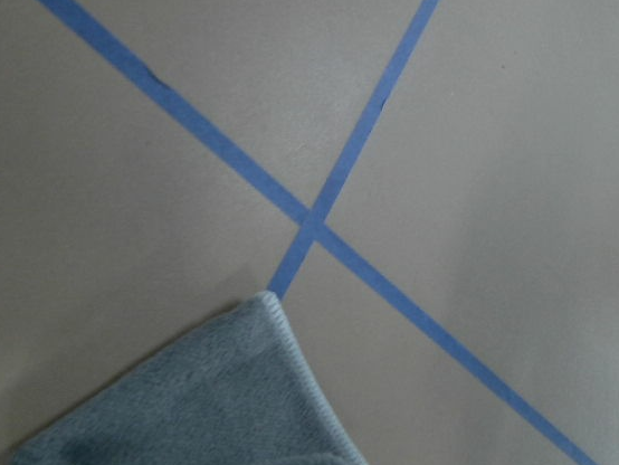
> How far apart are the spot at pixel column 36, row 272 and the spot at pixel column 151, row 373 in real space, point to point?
roughly 5.6 cm
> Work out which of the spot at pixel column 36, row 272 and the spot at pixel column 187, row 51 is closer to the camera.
the spot at pixel column 36, row 272
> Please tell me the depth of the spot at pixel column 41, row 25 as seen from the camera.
roughly 19.0 cm
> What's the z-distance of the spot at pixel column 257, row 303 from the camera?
roughly 22.5 cm
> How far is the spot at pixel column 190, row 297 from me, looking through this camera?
roughly 21.5 cm
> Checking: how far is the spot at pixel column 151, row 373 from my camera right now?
roughly 19.7 cm
